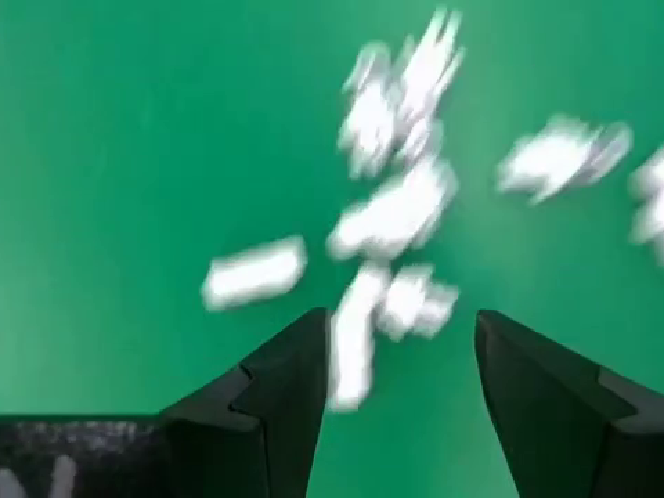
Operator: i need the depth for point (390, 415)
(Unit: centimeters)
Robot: 17.9 cm
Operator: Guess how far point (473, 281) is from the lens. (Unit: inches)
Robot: 6.9 in
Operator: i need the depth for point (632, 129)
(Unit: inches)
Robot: 6.5 in
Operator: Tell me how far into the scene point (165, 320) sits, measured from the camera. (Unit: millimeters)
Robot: 194 mm
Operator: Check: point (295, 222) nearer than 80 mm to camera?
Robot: no
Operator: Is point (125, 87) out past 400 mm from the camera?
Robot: no
